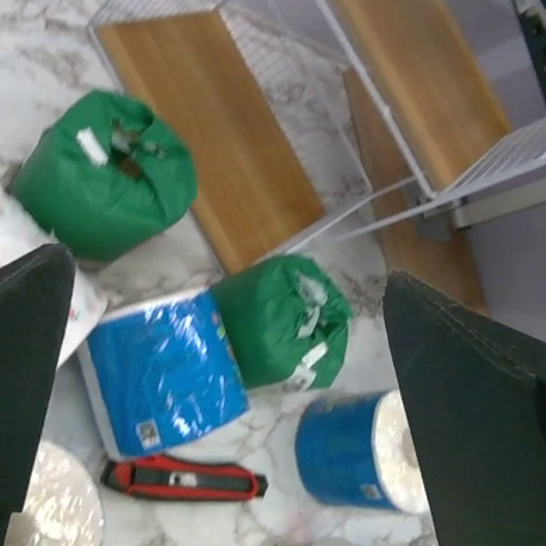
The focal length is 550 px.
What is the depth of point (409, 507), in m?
0.48
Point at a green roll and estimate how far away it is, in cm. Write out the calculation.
Pixel: (284, 319)
Edge pixels: (267, 261), (312, 388)
Apparent size = √((312 - 267)² + (388 - 261)²) = 135 px
Actual size ≈ 10.8 cm
Depth = focal length · actual size / apparent size = 550 · 10.8 / 135 = 44.0 cm
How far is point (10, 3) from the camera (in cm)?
51.2
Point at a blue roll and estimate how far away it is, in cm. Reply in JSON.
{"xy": [161, 371], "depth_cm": 37.8}
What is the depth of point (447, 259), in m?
0.84
